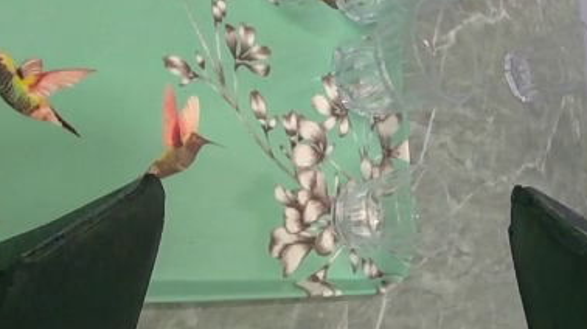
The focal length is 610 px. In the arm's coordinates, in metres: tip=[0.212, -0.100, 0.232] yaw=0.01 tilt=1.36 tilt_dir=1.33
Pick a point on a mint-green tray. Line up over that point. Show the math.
Mint-green tray: at (3, 171)
Where the gripper would land: (2, 268)
Offset right in the image: about -0.010 m
Offset up in the image: about 0.045 m
Image right, in the arm's axes = (cos(yaw), sin(yaw)) = (cos(0.01), sin(0.01)) = (1.000, 0.010)
Image up, in the arm's axes = (-sin(yaw), cos(yaw)) = (-0.010, 1.000)
Move = offset right * image right + offset up * image up = -0.010 * (1.000, 0.010) + 0.045 * (-0.010, 1.000) = (-0.010, 0.045) m
Goal = tip + move = (0.212, -0.100) + (-0.010, 0.045) = (0.202, -0.055) m
Distance to move = sqrt((-0.010)^2 + 0.045^2) = 0.046 m
Lined up already (within 0.02 m)? 0.046 >= 0.02, so no
